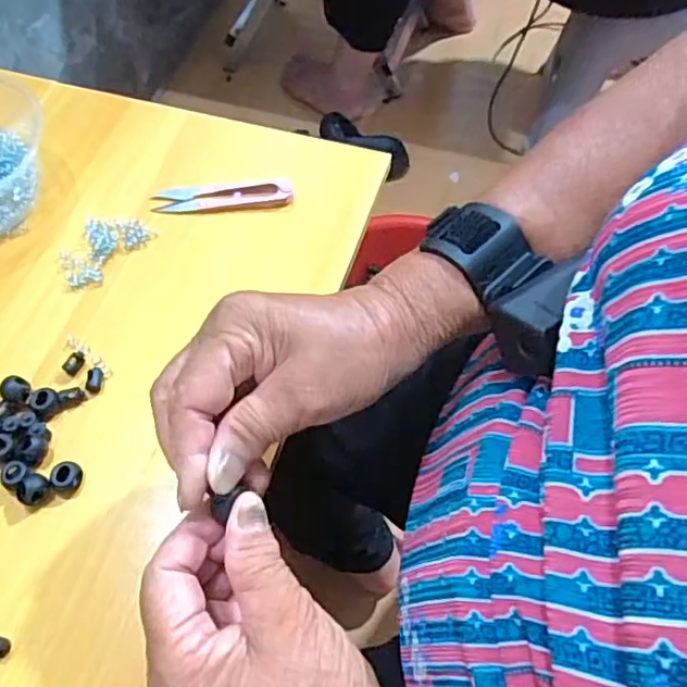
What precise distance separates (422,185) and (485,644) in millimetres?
979

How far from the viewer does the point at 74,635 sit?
32.4 cm

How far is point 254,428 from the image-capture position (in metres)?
0.265

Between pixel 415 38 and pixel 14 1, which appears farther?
pixel 415 38

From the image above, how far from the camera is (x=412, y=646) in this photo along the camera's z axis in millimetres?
304

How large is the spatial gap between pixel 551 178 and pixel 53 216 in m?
0.340

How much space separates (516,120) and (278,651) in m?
1.181

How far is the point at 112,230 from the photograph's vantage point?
0.446 meters

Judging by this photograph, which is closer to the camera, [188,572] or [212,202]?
[188,572]

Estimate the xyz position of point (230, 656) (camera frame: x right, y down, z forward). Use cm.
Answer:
(-4.2, 11.6, 24.0)

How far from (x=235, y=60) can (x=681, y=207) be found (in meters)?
1.270

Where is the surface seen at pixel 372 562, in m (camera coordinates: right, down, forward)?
(0.029, 0.237, 0.713)

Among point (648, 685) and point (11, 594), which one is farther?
point (11, 594)

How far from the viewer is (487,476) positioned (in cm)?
27.6

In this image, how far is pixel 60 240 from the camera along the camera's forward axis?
44.2cm

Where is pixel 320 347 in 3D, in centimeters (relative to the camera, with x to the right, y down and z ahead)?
(-1.0, 0.1, 27.1)

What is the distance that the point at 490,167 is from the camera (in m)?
1.174

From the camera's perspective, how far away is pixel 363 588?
0.790 m

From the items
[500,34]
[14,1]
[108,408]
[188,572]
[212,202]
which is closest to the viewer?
[188,572]

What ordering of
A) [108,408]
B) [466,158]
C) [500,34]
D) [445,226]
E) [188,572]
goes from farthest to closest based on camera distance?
1. [500,34]
2. [466,158]
3. [108,408]
4. [445,226]
5. [188,572]

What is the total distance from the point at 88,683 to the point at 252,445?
0.161m

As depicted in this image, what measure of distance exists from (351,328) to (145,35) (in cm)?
106.2

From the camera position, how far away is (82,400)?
386 millimetres
